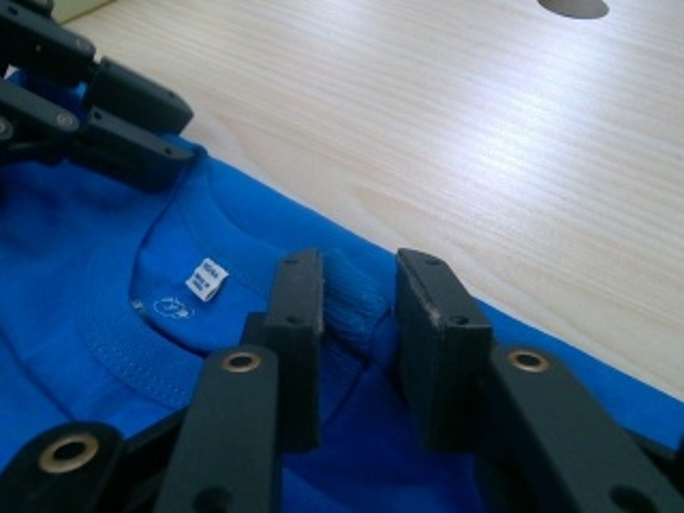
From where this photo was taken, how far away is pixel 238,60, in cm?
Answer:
~27.2 centimeters
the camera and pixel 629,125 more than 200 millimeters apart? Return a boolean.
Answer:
True
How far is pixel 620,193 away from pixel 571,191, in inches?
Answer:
~0.9 inches
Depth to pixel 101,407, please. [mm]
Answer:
~120 millimeters
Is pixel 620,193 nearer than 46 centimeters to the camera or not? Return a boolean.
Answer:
True
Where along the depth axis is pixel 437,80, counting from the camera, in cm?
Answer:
~27.0 centimeters
